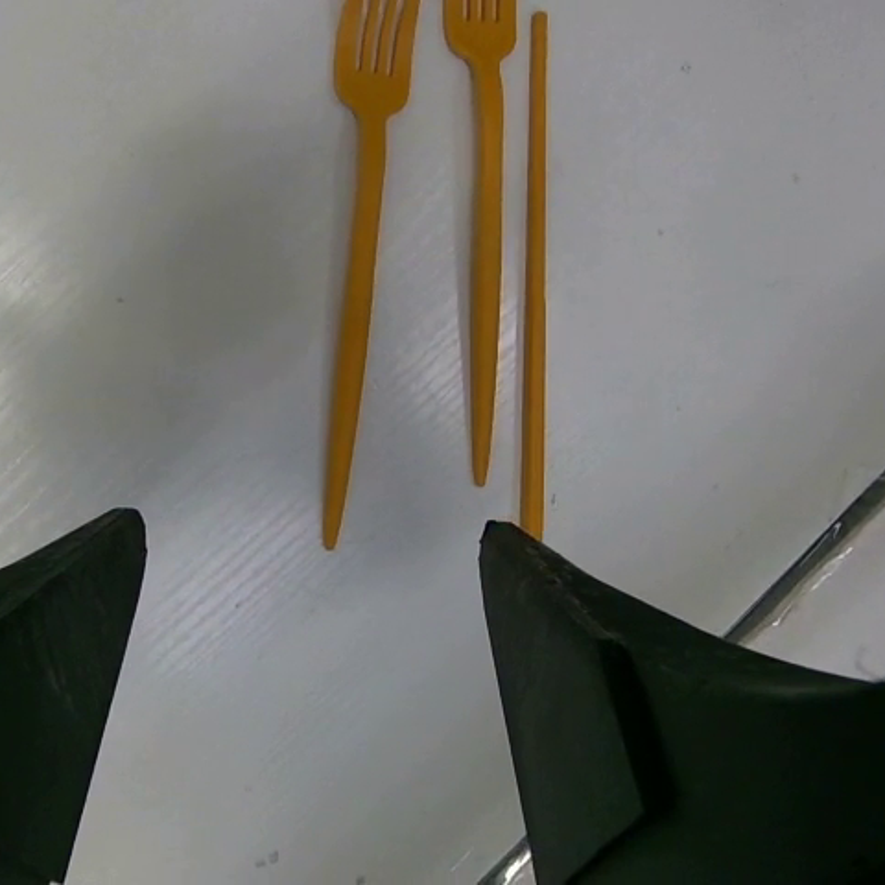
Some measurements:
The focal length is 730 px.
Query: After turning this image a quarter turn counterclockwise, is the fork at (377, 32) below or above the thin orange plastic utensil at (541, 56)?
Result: Below
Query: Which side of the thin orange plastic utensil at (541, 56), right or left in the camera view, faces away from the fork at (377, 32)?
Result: Right
